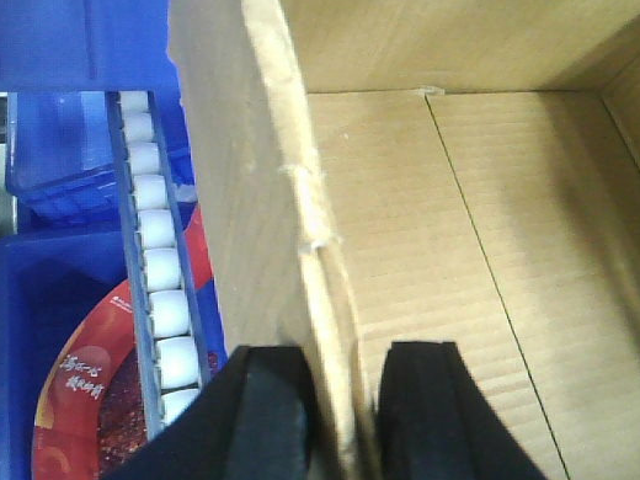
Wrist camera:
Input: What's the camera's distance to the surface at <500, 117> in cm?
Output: 36.8
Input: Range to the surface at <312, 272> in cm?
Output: 9.5
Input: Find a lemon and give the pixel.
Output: not in the image
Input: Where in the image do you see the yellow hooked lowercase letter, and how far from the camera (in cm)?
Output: no yellow hooked lowercase letter in view
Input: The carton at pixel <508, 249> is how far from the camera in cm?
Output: 34.3
